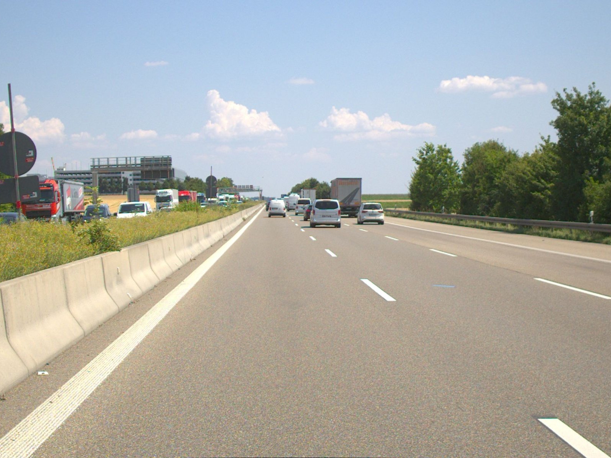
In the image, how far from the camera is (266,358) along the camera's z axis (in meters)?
13.2

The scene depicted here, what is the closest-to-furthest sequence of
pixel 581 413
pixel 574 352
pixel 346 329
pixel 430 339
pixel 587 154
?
pixel 581 413, pixel 574 352, pixel 430 339, pixel 346 329, pixel 587 154

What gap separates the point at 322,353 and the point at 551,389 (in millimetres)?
3219

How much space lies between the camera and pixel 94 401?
10169 mm

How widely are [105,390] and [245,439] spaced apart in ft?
8.54

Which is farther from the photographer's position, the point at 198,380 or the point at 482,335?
the point at 482,335

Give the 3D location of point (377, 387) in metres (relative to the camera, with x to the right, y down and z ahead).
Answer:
(0.61, 1.34, 11.16)

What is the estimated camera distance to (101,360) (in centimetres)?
1281

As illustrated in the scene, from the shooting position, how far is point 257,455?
7984 millimetres

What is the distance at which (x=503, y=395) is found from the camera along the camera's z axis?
419 inches

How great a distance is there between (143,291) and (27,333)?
350 inches

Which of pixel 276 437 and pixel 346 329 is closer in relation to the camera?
pixel 276 437

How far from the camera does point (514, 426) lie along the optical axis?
9.13 m

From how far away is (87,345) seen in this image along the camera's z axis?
13982 millimetres

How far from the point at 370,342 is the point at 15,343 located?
472 cm

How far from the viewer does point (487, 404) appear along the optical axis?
10088mm

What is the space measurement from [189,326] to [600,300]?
301 inches

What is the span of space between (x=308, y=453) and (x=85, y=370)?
4.43 metres

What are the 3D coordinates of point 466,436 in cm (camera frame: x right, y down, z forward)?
(108, 139, 883)

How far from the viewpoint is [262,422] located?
934 centimetres

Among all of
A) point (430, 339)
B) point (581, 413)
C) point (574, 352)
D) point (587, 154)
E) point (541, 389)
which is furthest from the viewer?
point (587, 154)

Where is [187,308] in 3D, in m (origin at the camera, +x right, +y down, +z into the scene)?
(-1.72, 1.16, 19.10)

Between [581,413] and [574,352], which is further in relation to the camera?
[574,352]
